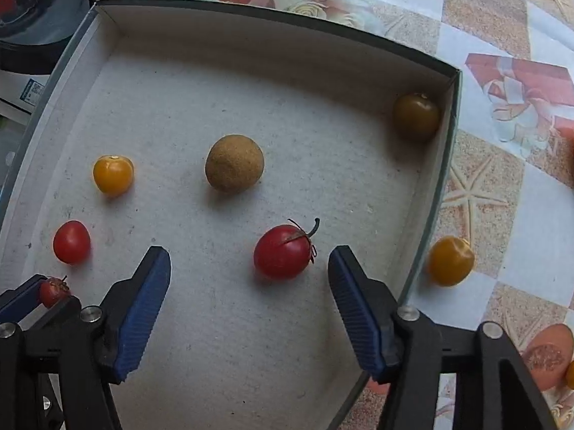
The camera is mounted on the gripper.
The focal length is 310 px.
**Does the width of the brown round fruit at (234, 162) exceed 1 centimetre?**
yes

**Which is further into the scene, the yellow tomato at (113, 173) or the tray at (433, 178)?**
the yellow tomato

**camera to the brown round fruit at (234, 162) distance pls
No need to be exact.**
13 centimetres

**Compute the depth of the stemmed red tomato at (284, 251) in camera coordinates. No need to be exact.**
12 centimetres

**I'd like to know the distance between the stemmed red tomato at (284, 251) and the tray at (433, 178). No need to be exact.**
6 centimetres

